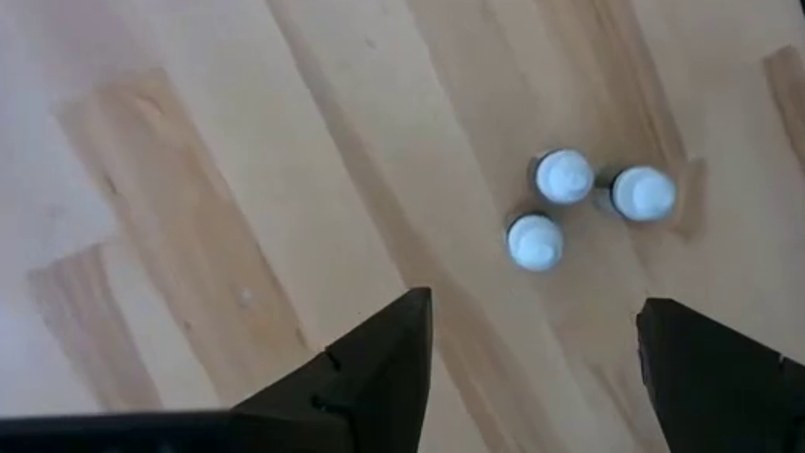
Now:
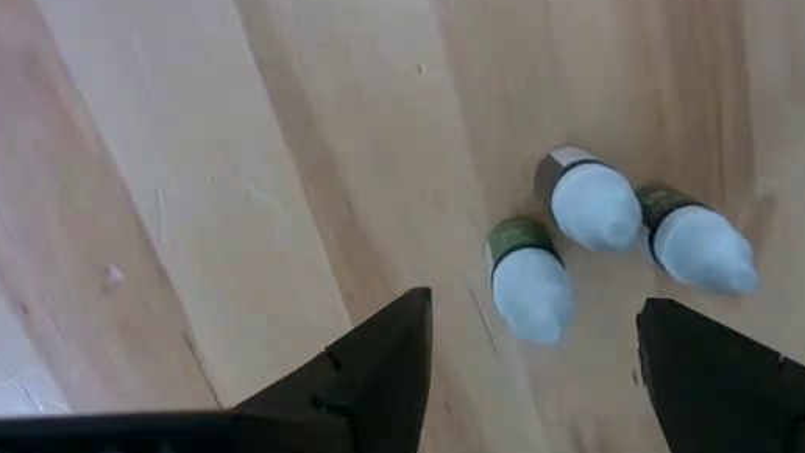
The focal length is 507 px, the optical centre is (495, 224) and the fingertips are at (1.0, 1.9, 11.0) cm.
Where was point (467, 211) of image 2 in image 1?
[483, 208]
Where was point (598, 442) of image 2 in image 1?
[619, 380]
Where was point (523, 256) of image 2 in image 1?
[529, 232]
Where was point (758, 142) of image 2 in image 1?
[681, 122]
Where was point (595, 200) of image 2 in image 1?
[570, 175]
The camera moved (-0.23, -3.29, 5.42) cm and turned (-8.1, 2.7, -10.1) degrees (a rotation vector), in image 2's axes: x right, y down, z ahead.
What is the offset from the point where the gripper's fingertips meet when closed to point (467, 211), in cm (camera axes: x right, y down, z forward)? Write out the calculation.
In image 1: (483, 208)
Lens distortion: small
Without the rotation = (483, 208) rotated by (8.1, -2.7, 10.1) degrees = (468, 132)
Shift in y = 132 - 211 = -79 px
Pixels from centre = 132 - 224 = -92 px
Depth = (focal length × move down - pixels from centre × move ahead) / shift = (507 × (-3.29) - (-92) × 5.42) / (-79) = (-1668.03 - (-498.64)) / (-79) = -1169.39 / (-79) = 14.8 cm
Right of the camera = (x - centre x) × depth / focal length = (467 - 495) × 14.8 / 507 = -0.8 cm
Down from the camera = (y - centre y) × depth / focal length = (211 - 224) × 14.8 / 507 = -0.4 cm
From the fingertips = (right, down, depth) - fingertips = (-0.8, -0.4, 14.8) - (1.0, 1.9, 11.0) = (-1.8, -2.3, 3.8) cm
Between the fingers? no
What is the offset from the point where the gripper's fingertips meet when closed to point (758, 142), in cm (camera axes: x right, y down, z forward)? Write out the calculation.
In image 1: (681, 122)
Lens distortion: small
Without the rotation = (681, 122) rotated by (8.1, -2.7, 10.1) degrees = (682, 81)
Shift in x = 682 - 758 = -76 px
Pixels from centre = 682 - 495 = 187 px
Depth = (focal length × move right - pixels from centre × move ahead) / shift = (507 × (-0.23) - 187 × 5.42) / (-76) = (-116.61 - 1013.54) / (-76) = -1130.15 / (-76) = 14.9 cm
Right of the camera = (x - centre x) × depth / focal length = (758 - 495) × 14.9 / 507 = 7.7 cm
Down from the camera = (y - centre y) × depth / focal length = (142 - 224) × 14.9 / 507 = -2.4 cm
From the fingertips = (right, down, depth) - fingertips = (7.7, -2.4, 14.9) - (1.0, 1.9, 11.0) = (6.7, -4.3, 3.9) cm
Between the fingers? no
